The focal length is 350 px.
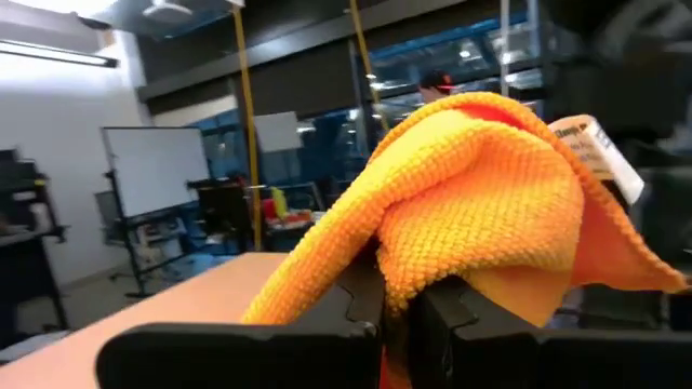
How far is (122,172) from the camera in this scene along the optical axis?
3500mm

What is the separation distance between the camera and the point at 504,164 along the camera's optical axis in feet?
0.290

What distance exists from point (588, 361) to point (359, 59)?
340.5 cm

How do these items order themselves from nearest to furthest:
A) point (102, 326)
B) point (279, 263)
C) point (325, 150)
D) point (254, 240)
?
point (102, 326) → point (279, 263) → point (254, 240) → point (325, 150)

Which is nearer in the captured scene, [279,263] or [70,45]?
[279,263]

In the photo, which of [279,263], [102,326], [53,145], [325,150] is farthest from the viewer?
[53,145]

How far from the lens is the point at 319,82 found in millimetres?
3389

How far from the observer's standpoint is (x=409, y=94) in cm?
310.8

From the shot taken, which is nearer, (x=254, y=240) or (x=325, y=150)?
(x=254, y=240)

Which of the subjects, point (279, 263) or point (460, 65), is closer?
point (279, 263)

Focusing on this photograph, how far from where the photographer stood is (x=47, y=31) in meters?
4.005

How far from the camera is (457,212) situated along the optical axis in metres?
0.085

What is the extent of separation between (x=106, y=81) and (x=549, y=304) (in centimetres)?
562.4

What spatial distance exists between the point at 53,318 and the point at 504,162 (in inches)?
182.10

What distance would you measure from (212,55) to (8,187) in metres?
2.289

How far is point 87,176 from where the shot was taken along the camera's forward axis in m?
4.251

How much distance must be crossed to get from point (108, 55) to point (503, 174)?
5.699m

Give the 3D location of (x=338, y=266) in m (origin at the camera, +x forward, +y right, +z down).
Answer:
(0.086, -0.002, 0.017)

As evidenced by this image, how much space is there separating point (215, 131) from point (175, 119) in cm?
71.6

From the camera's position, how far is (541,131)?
9.7 centimetres

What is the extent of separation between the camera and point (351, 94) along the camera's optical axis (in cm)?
328.4

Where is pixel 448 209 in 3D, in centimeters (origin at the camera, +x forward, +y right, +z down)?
(8.5, 2.4, 0.3)

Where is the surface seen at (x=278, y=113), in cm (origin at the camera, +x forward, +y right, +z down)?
(363.0, -73.1, -87.5)
